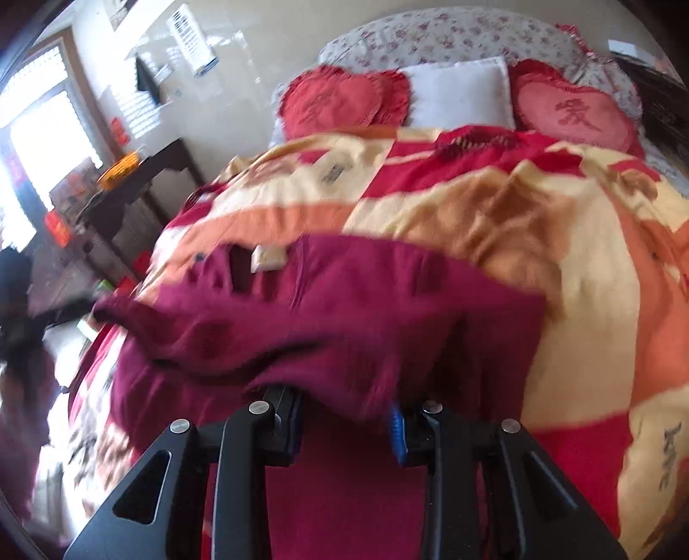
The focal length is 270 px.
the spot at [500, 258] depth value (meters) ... 0.149
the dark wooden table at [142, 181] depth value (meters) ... 1.114
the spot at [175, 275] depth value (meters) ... 0.339
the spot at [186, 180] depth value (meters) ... 1.541
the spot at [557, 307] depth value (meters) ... 0.124
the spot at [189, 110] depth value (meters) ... 1.118
